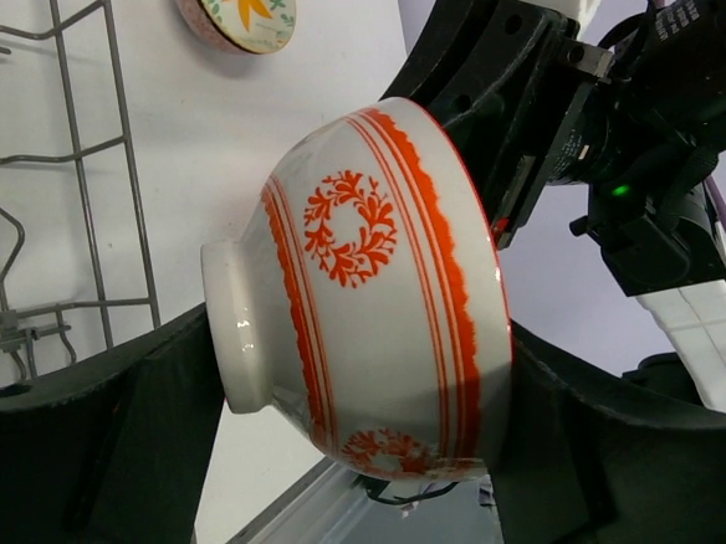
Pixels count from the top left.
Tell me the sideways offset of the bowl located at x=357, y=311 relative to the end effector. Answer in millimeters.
right by 3
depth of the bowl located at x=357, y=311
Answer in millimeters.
103
